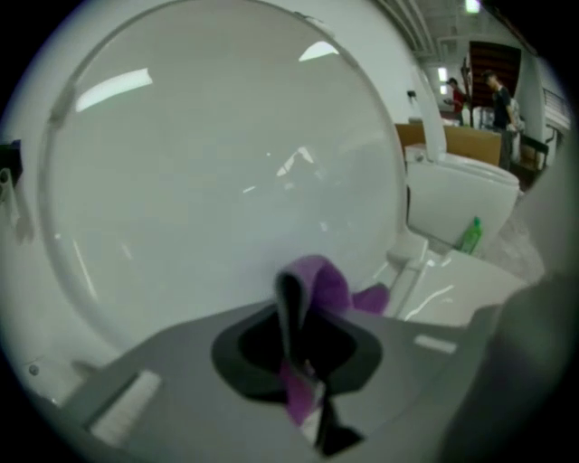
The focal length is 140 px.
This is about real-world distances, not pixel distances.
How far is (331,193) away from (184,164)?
0.13 m

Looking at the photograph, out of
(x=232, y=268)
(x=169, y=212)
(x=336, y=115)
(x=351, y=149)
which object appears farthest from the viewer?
(x=351, y=149)

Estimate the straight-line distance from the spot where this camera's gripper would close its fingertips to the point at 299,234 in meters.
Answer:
0.05

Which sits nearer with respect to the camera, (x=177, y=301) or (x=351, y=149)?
(x=177, y=301)

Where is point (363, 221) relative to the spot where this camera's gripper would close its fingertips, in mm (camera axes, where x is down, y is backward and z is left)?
(-68, -62, -91)

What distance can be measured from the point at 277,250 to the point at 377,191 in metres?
0.17

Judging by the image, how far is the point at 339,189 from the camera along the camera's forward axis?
0.14 m

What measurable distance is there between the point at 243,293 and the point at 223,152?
10.7 centimetres

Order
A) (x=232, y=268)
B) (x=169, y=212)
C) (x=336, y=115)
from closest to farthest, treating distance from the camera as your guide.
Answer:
(x=169, y=212) < (x=232, y=268) < (x=336, y=115)

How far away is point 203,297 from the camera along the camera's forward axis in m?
0.08

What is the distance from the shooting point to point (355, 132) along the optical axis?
13.6 cm

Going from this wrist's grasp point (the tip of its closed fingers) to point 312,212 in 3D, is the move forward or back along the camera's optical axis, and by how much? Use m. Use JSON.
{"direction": "forward", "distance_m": 0.020}

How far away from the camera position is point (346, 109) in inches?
4.82

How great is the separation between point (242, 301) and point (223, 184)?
0.09m

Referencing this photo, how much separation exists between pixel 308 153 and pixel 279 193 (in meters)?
0.05

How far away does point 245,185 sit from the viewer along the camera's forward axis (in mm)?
93

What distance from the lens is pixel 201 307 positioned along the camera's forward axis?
0.08 m

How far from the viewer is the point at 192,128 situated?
65 mm

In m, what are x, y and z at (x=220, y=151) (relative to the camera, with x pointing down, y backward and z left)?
(-0.055, -0.078, 0.048)

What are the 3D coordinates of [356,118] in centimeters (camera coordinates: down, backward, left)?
(-14.2, -13.2, -8.3)

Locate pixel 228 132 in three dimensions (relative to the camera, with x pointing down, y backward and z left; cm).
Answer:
(-7.0, -7.8, 4.4)

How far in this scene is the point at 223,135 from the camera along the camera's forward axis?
7.7cm

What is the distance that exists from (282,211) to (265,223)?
1.8 centimetres

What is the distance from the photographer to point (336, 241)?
154 mm

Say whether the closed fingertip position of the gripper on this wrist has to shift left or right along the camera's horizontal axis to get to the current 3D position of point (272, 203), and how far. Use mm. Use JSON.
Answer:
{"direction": "left", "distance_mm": 22}

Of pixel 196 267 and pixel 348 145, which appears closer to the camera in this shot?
pixel 196 267

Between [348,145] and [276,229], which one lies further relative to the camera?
[348,145]
